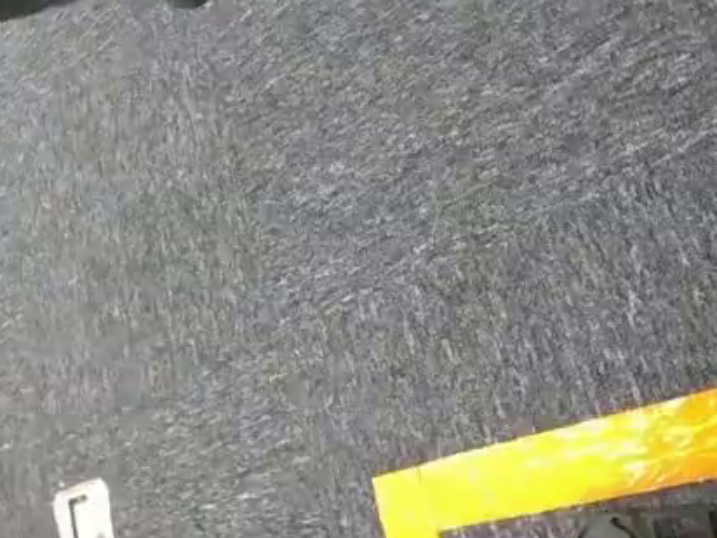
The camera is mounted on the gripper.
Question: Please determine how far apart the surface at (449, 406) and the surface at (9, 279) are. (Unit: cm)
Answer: 80.6

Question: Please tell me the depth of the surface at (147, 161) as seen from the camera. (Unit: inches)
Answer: 37.0

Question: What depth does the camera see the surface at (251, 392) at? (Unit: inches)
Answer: 32.3

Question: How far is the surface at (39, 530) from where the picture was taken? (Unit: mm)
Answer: 1087

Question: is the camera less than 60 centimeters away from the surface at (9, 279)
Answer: no

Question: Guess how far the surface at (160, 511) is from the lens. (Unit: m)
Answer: 0.915

